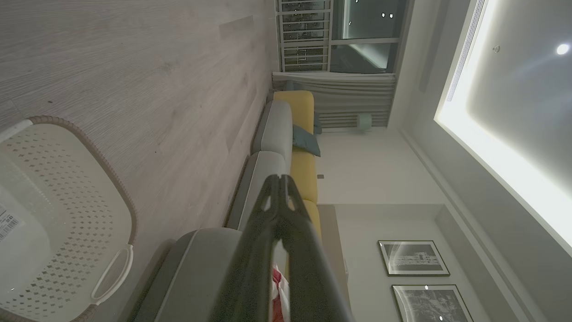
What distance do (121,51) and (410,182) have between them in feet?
11.395

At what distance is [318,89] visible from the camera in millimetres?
4177

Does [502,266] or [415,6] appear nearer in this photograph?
[502,266]

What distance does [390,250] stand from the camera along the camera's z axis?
2.676 metres

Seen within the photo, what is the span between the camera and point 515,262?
2.174 m

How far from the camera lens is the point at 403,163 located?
3575 millimetres

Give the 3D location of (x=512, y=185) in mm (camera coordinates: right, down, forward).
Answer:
(2334, 257, 2237)

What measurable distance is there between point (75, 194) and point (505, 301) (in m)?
3.132

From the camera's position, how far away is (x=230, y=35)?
1.634 m

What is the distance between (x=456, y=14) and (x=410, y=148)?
2.151m

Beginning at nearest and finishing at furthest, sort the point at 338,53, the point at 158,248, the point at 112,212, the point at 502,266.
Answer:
1. the point at 112,212
2. the point at 158,248
3. the point at 502,266
4. the point at 338,53

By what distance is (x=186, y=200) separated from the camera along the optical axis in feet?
3.226

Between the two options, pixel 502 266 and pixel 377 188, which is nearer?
pixel 502 266

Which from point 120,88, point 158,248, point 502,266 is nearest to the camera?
point 120,88

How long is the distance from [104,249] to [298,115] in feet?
10.019

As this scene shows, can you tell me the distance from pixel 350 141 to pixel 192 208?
3.547 meters

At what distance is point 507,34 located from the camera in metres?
2.541

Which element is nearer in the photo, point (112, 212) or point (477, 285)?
point (112, 212)

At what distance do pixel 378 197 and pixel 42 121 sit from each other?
122.51 inches

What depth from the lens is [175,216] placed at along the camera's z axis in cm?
90.1

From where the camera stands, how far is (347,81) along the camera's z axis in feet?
13.467

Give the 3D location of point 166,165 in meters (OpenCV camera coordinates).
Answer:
(-0.451, 0.018, 0.839)

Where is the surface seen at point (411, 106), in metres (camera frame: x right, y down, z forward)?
(2.425, -1.053, 4.298)
